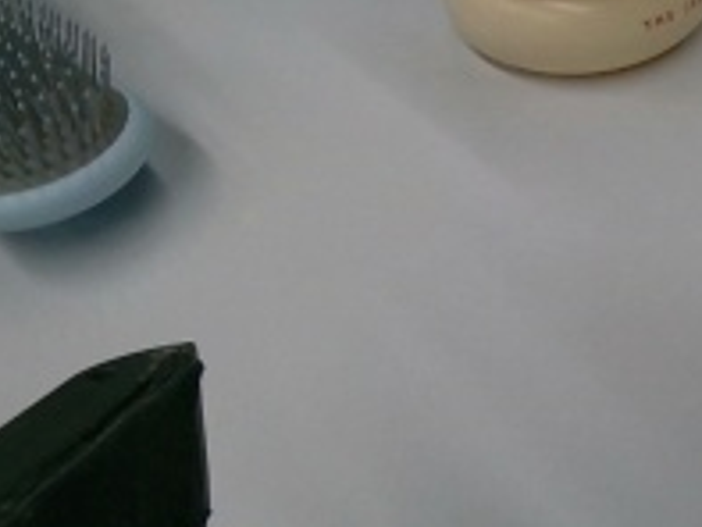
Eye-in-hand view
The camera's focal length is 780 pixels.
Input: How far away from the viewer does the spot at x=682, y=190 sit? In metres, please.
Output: About 0.22 m from the camera.
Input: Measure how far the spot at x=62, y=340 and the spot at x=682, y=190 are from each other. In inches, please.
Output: Roughly 7 in.
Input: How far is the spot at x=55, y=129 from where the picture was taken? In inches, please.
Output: 11 in or so.
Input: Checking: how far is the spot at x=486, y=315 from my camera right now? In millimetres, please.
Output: 210 mm from the camera.
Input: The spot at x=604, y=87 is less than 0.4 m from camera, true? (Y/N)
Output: Y.
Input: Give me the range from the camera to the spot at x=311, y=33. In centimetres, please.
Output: Maybe 33 cm.
